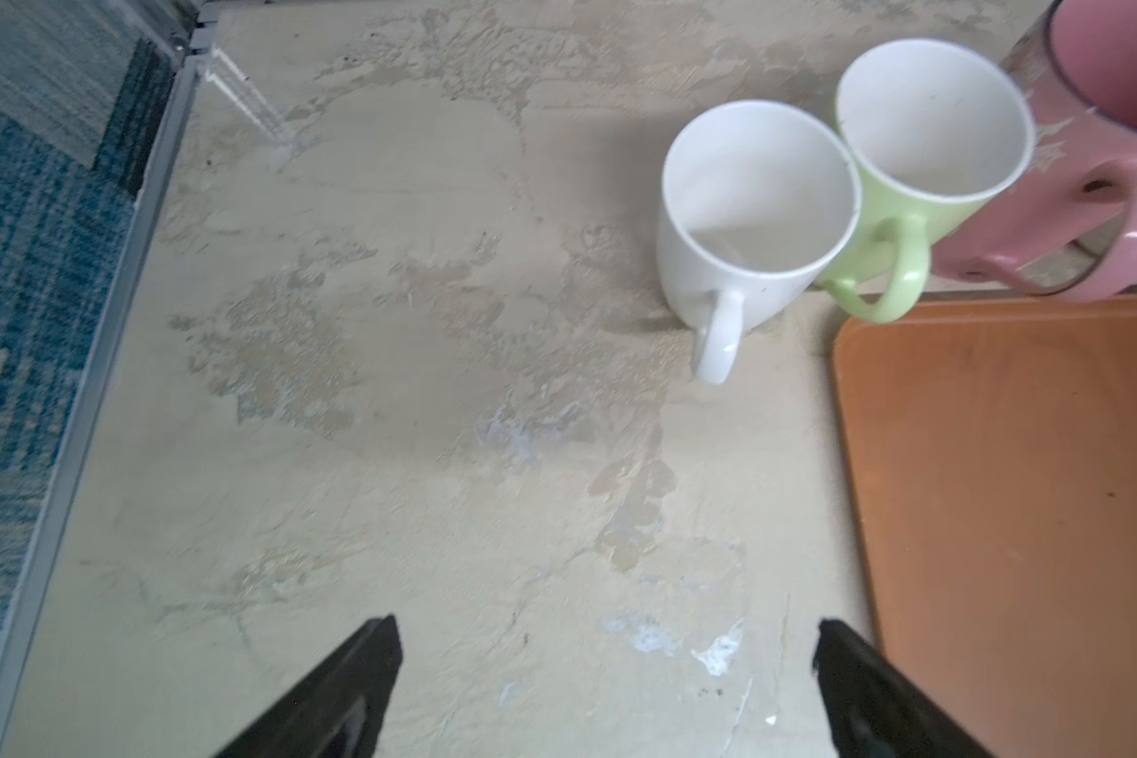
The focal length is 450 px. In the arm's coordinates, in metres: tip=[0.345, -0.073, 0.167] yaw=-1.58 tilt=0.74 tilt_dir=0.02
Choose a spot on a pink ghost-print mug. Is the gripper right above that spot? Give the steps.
Pink ghost-print mug: at (1129, 137)
Going straight down, the gripper lands at: (608, 528)
Offset right in the image ~ 0.201 m
Offset up in the image ~ 0.140 m
Image right, in the arm's axes = (cos(yaw), sin(yaw)) = (cos(-1.58), sin(-1.58)) = (-0.009, -1.000)
Image up, in the arm's axes = (-sin(yaw), cos(yaw)) = (1.000, -0.009)
Move = offset right * image right + offset up * image up = 0.201 * (-0.009, -1.000) + 0.140 * (1.000, -0.009) = (0.138, -0.202) m
Goal = tip + move = (0.345, -0.073) + (0.138, -0.202) = (0.483, -0.275) m
Length of the move = sqrt(0.138**2 + (-0.202)**2) = 0.245 m
Lined up (within 0.02 m)? 0.245 >= 0.02, so no
